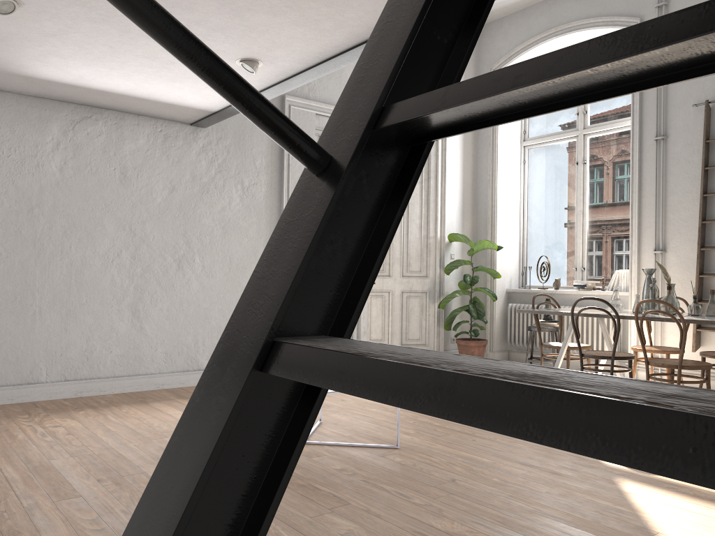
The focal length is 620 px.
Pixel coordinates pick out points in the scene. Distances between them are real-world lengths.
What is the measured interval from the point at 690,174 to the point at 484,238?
266 centimetres

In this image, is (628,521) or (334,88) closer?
(628,521)

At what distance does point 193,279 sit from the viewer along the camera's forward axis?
5.84 metres

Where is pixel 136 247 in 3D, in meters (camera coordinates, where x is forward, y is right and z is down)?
(5.51, -1.97, -0.23)

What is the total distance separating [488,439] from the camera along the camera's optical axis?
4022 millimetres

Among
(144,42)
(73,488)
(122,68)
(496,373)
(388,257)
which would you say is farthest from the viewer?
(388,257)

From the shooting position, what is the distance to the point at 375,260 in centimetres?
58

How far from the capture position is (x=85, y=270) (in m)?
5.25

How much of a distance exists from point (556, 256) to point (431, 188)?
181 cm

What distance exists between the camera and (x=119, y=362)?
5422 millimetres

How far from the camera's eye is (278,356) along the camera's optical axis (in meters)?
0.49

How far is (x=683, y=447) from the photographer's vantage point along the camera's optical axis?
24 cm

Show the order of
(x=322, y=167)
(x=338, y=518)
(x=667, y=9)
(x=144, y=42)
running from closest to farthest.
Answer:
(x=322, y=167) → (x=338, y=518) → (x=144, y=42) → (x=667, y=9)

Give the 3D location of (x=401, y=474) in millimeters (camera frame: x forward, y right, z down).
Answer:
(3256, 233, 1060)

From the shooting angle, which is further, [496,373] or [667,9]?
[667,9]

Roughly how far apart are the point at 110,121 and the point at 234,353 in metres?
5.44

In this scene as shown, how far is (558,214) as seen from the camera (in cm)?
784

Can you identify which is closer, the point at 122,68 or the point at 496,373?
the point at 496,373

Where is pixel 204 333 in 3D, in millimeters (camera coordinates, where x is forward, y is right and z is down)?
(5907, -1462, 579)

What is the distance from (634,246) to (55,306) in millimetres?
5607

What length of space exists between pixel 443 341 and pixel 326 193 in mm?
7405

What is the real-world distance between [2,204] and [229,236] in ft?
6.42

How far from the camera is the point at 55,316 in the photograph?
201 inches
